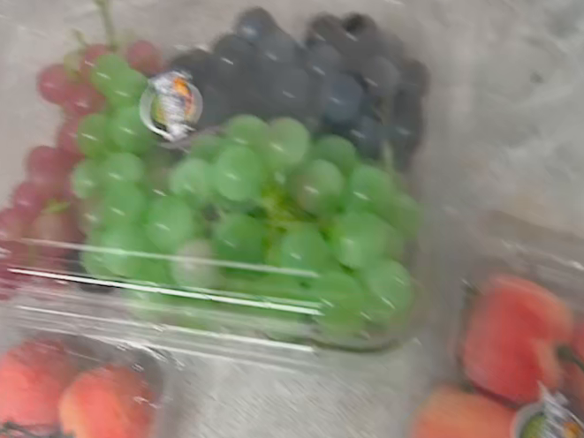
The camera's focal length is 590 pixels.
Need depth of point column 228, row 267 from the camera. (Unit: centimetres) ~22 centimetres
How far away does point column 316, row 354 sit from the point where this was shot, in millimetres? ~276 millimetres
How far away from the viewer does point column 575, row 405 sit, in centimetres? ~23 centimetres
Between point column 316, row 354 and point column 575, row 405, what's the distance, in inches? ~4 inches
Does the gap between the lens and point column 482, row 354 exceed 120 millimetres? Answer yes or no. yes
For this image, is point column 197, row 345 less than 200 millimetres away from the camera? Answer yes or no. no
